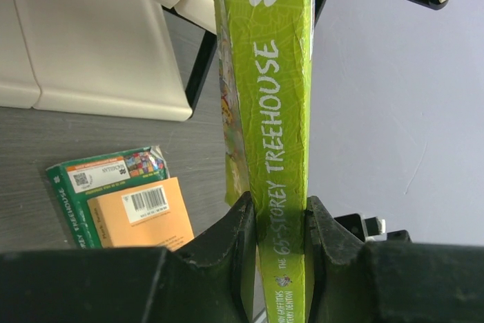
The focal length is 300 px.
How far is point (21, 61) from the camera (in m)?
0.287
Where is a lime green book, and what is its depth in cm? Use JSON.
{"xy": [264, 27], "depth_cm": 8.2}
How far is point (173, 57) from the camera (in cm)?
50.1
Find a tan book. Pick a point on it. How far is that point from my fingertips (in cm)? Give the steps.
Where the fingertips would meet: pixel (278, 203), depth ≈ 14.9 cm
Tan book: pixel (140, 214), depth ≈ 33.5 cm
Ahead = object depth − fingertip depth = 33.5 − 14.9 = 18.6 cm
Right of the fingertips ≈ -15.9 cm
Down from the fingertips ≈ 3.5 cm
Distance = √(ahead² + right² + down²) = √(18.6² + (-15.9)² + 3.5²) = 24.7 cm
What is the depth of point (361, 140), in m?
0.643
